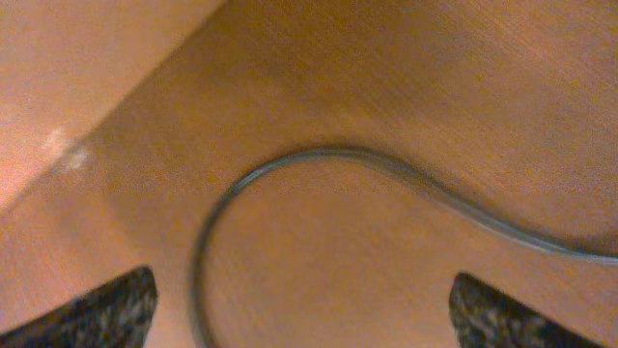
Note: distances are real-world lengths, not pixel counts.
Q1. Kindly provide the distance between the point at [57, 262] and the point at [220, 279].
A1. 5 inches

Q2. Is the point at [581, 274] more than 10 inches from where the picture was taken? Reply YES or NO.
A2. NO

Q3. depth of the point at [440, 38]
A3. 8 inches

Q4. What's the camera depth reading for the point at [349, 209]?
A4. 8 inches

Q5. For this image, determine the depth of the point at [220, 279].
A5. 8 inches

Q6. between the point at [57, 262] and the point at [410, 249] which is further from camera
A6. The point at [57, 262]

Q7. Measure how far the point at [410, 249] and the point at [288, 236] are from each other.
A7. 3 inches

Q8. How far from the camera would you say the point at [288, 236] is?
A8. 8 inches

